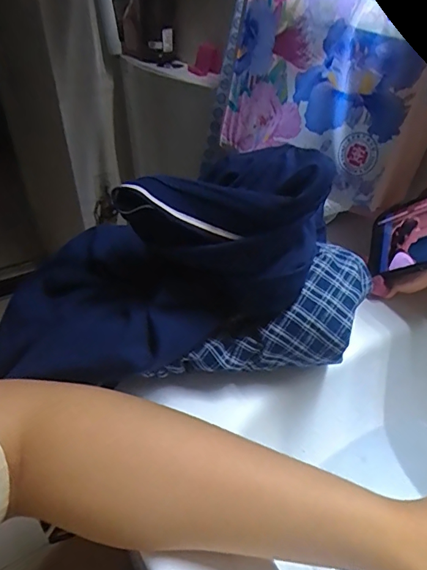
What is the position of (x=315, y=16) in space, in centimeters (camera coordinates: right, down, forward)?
(10.0, -26.2, 43.6)

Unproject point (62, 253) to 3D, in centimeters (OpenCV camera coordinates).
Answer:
(-13.8, -2.8, 40.3)

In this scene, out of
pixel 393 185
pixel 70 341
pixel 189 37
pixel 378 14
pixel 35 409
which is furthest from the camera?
pixel 189 37

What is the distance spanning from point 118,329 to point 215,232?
99 millimetres

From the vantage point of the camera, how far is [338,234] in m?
0.595

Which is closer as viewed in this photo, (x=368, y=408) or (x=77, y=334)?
(x=77, y=334)

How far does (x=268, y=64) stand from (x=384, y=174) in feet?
0.580

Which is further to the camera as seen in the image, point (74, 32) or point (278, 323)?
point (74, 32)

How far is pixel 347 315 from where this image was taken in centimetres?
32.6

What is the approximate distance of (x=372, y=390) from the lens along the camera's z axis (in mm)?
424

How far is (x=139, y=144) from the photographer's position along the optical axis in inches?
40.26

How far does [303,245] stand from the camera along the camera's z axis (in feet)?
1.071

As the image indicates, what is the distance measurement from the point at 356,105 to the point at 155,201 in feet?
0.841

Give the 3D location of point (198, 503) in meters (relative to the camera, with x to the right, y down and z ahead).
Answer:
(-0.008, 0.116, 0.232)

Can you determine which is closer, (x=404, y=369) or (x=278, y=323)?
(x=278, y=323)

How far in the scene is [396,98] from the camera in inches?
16.35

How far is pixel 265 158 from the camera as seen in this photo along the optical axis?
334 millimetres

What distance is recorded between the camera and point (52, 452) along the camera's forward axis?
0.758 feet

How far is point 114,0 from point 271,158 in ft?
2.252

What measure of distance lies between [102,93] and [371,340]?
32.13 inches

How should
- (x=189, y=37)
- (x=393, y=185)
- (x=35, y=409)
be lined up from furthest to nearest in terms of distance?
(x=189, y=37)
(x=393, y=185)
(x=35, y=409)

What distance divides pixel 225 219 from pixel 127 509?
0.182 meters

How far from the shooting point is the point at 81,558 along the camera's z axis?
0.589 meters
